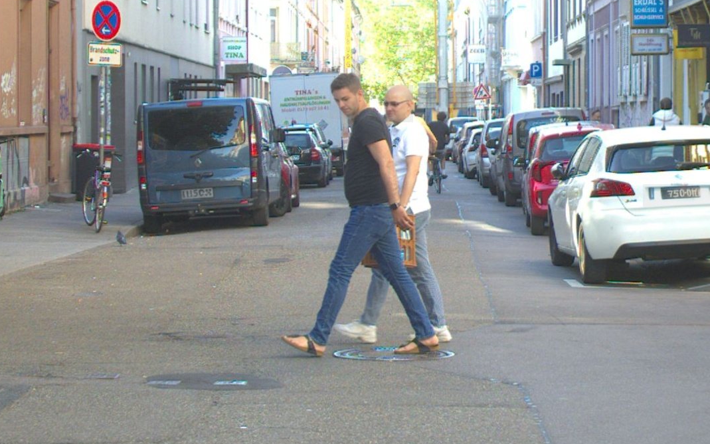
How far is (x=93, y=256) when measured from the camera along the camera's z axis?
84.9 ft

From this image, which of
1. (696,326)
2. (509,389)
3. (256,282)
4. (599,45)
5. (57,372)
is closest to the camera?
(509,389)

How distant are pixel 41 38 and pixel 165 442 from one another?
26919 millimetres

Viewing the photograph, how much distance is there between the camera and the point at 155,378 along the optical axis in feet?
44.7

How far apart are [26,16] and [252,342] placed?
825 inches

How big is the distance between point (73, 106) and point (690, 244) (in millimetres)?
21695

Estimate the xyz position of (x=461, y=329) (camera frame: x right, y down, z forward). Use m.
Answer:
(0.73, 0.73, 15.54)

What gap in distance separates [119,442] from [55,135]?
93.1 feet

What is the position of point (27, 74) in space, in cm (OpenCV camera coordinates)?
(-515, -230, 3590)

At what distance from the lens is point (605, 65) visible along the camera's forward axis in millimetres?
71454

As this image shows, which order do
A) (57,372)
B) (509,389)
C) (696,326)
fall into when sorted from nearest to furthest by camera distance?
(509,389)
(57,372)
(696,326)

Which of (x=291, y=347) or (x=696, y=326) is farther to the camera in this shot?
(x=696, y=326)

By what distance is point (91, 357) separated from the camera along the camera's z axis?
14863mm

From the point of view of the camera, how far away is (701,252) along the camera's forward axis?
21.6m

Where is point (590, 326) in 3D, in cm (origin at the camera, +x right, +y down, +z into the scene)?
(176, 77, 1696)

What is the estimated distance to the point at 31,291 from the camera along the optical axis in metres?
20.1

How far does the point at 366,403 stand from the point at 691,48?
3746cm

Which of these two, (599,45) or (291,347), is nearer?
(291,347)

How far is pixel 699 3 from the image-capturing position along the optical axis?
4405cm

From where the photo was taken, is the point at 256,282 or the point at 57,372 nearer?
the point at 57,372

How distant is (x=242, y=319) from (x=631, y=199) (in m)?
5.19

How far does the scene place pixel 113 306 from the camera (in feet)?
61.6

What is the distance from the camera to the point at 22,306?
61.1 ft
